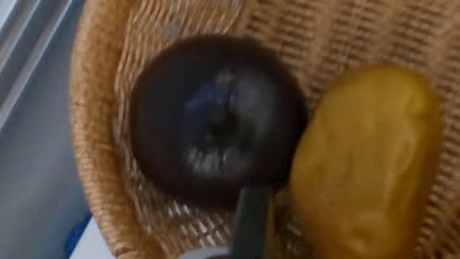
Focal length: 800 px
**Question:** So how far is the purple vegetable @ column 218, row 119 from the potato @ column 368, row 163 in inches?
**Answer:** 2.6 inches.

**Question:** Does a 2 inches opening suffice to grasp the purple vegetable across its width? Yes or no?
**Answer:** No.

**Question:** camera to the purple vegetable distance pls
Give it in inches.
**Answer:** 13.5 inches.

